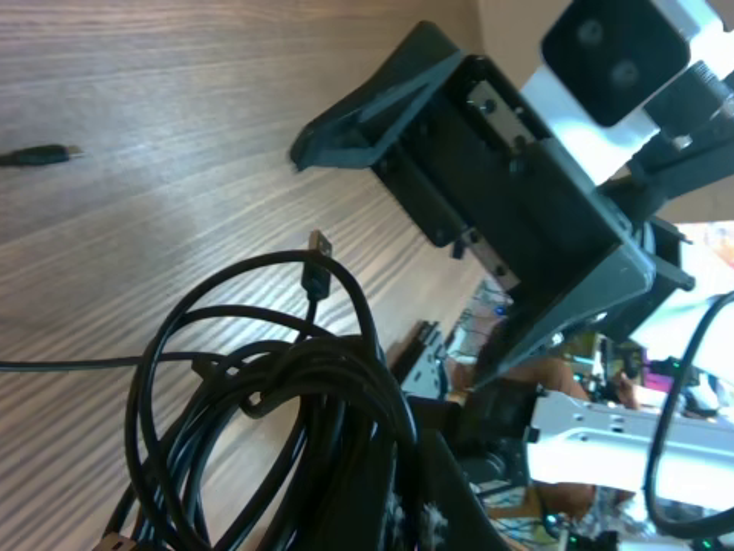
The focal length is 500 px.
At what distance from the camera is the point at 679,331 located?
0.893ft

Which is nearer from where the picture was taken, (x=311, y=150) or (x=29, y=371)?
(x=311, y=150)

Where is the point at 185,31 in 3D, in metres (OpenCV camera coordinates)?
(-0.111, -0.150, 0.314)

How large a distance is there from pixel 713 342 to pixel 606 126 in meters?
0.178

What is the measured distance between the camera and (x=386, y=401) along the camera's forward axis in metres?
0.100

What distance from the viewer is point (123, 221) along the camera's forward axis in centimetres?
28.3

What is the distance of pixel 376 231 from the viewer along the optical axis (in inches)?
19.88

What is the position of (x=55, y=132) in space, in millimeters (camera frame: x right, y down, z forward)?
(-151, -70, 254)

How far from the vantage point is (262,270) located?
0.372 metres

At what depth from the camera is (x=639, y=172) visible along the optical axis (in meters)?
0.244

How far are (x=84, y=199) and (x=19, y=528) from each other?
0.159m

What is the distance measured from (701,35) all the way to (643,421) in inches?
12.55

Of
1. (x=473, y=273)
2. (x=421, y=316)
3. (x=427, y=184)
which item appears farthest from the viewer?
(x=473, y=273)

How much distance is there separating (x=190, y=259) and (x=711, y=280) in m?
0.312

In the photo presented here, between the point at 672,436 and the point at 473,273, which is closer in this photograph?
the point at 672,436

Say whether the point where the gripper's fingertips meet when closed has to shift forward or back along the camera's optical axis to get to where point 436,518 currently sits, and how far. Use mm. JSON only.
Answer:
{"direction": "back", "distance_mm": 34}

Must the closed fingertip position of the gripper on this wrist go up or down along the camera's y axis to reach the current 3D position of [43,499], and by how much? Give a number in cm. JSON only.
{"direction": "down", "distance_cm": 7.4}

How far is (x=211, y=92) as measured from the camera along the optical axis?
333 mm

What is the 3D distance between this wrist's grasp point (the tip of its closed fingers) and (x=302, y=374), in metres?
0.034

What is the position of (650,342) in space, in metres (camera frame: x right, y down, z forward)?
(0.170, 0.040, 0.282)

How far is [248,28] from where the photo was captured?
0.357 metres

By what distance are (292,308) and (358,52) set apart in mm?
255

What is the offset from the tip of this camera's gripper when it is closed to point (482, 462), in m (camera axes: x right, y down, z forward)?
(0.088, 0.121, 0.307)

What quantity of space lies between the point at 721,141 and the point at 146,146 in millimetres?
298

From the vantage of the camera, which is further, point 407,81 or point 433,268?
point 433,268

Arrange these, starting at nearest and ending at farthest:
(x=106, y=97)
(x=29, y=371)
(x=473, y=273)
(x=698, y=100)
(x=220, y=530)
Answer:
(x=698, y=100) → (x=29, y=371) → (x=106, y=97) → (x=220, y=530) → (x=473, y=273)

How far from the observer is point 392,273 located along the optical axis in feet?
1.750
